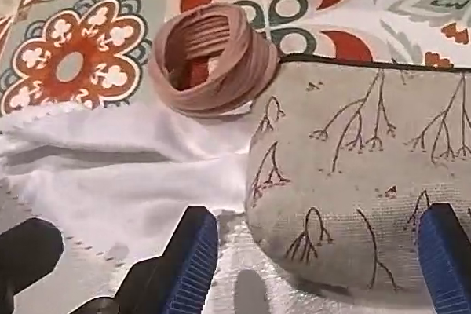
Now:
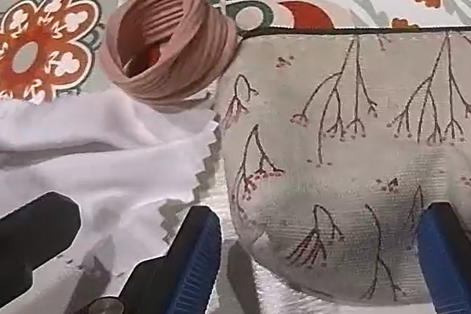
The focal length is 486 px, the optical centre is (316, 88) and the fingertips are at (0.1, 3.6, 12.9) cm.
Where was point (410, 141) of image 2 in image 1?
[423, 157]
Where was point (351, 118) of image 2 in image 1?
[370, 136]
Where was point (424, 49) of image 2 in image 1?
[442, 86]
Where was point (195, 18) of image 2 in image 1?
[243, 41]
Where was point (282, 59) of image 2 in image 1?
[311, 84]
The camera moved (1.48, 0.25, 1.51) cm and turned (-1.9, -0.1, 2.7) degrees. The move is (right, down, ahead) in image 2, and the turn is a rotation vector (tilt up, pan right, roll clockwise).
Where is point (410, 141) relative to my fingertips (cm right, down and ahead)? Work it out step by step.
Same point in image 1: (423, 157)
Lens distortion: too large to triangulate
Depth by eye ≈ 12.5 cm
Right of the camera = (x - centre x) * depth / focal length = (410 - 316) * 12.5 / 486 = 2.4 cm
Down from the camera = (y - centre y) * depth / focal length = (141 - 88) * 12.5 / 486 = 1.4 cm
Offset = (right, down, depth) - fingertips = (2.4, 1.4, 12.5) - (0.1, 3.6, 12.9) = (2.3, -2.2, -0.4) cm
Between the fingers? no
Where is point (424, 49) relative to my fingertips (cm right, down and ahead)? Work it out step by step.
Same point in image 1: (442, 86)
Lens distortion: too large to triangulate
Depth by eye ≈ 14.6 cm
Right of the camera = (x - centre x) * depth / focal length = (424 - 316) * 14.6 / 486 = 3.2 cm
Down from the camera = (y - centre y) * depth / focal length = (49 - 88) * 14.6 / 486 = -1.2 cm
Offset = (right, down, depth) - fingertips = (3.2, -1.2, 14.6) - (0.1, 3.6, 12.9) = (3.1, -4.8, 1.7) cm
Between the fingers? no
